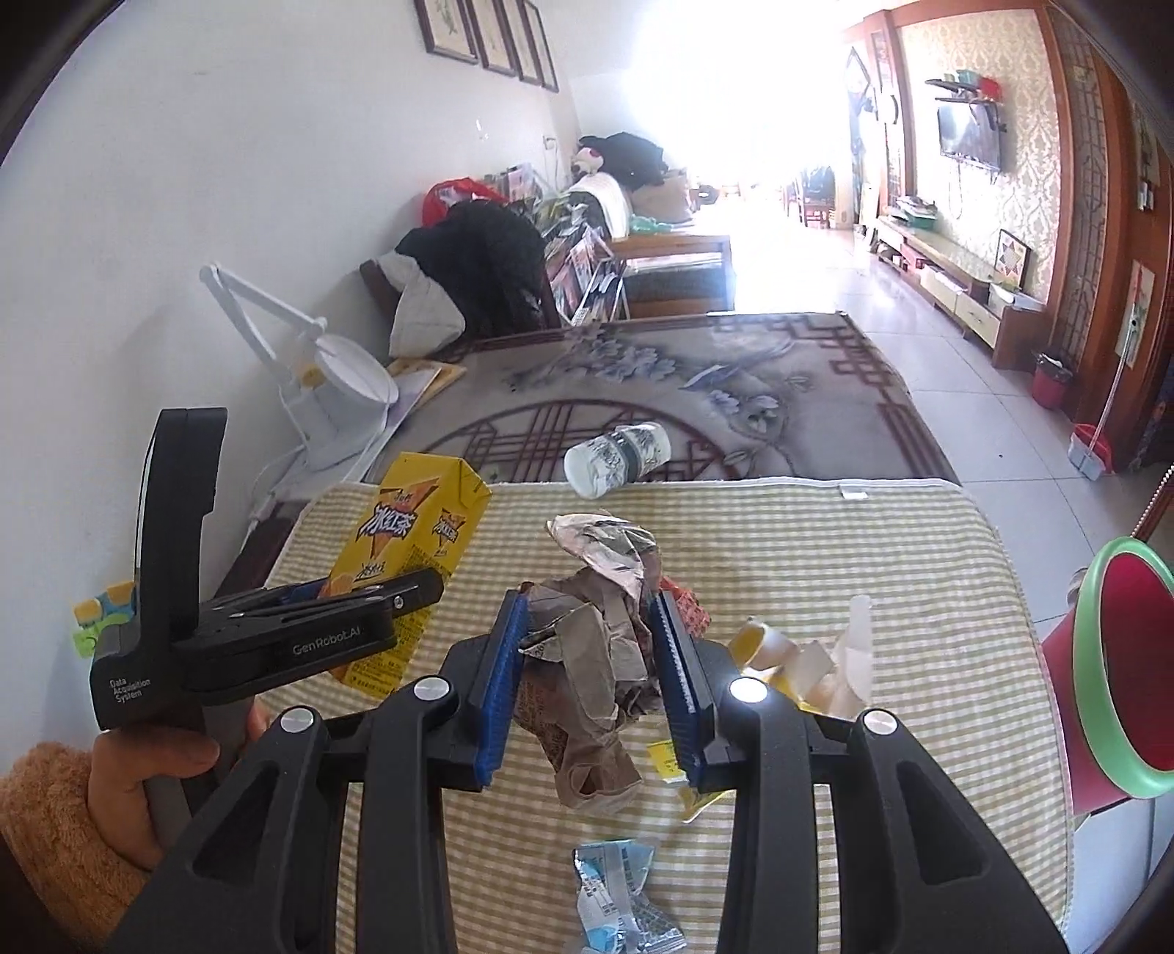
Operator: If this scene were split into depth-ordered layers for compositing, would the layer for the yellow wrapper sit above the layer for the white desk lamp?
Robot: Yes.
Operator: Suppose a sound pulse were emitted from the camera. Which would it hit sooner, the white desk lamp or the yellow wrapper?
Robot: The yellow wrapper.
Operator: Which of the crumpled paper wad or the white desk lamp leaves more empty space between itself and the top of the image?
Robot: The crumpled paper wad.
Operator: If the robot exchanged the positions of the white desk lamp and the toppled paper cup, would the white desk lamp appear on the right or left of the toppled paper cup?
Robot: Right.
Operator: If the picture were reflected across its vertical centre line, is the white desk lamp then to the left or right of the toppled paper cup?
Robot: Right.
Operator: Flicking between left and right images of a stereo camera here, which would appear to jump more: the toppled paper cup or the crumpled paper wad?
Robot: The crumpled paper wad.
